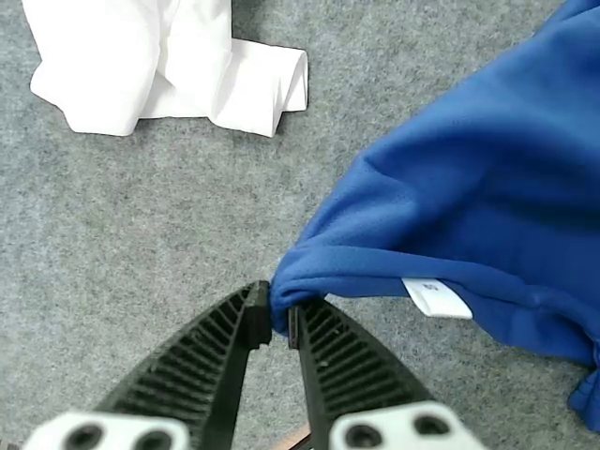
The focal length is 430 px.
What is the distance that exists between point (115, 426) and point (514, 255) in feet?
0.55

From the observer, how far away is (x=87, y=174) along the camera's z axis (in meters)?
0.24

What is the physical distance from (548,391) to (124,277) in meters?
0.23

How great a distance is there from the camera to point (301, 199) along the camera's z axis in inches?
8.78

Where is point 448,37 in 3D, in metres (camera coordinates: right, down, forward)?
(0.077, -0.088, 0.206)

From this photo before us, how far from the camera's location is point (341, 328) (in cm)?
10.8

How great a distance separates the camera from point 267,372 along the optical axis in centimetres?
23.1

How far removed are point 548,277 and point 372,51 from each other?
13.2 centimetres

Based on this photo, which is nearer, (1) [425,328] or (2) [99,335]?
(1) [425,328]

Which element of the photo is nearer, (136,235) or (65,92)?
(65,92)

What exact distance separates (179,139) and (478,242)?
156 mm

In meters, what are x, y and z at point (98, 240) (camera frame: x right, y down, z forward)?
(-0.107, 0.011, 0.240)

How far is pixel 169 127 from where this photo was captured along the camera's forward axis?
22.8 centimetres

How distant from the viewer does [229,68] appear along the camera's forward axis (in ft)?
0.67

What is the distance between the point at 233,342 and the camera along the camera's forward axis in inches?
4.10

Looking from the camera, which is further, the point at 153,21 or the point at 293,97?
the point at 293,97

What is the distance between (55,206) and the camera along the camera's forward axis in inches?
9.48
